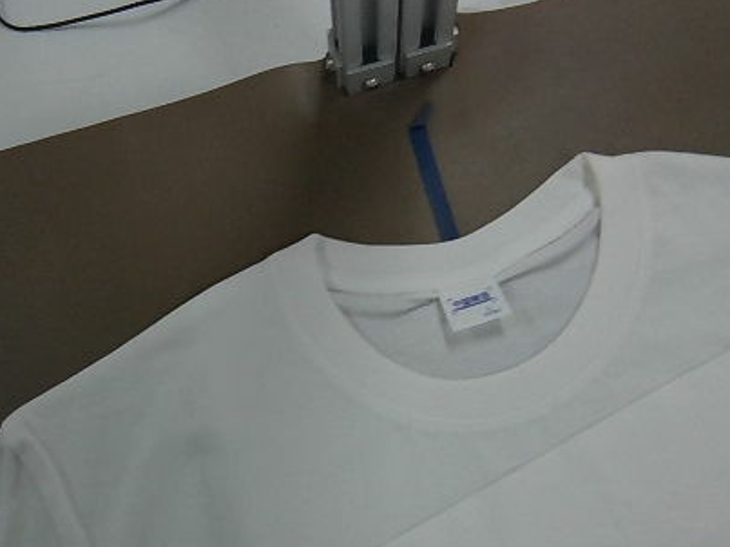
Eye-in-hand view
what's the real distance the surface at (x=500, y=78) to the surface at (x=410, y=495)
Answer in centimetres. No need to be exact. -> 24 cm
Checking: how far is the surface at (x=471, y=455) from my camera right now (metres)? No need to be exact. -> 0.41 m
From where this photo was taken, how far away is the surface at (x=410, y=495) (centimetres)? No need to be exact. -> 40 cm
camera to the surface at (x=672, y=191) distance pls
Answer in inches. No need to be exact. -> 18 in
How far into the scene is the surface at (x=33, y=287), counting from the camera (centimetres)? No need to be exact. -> 44 cm
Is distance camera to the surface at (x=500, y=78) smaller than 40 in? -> yep
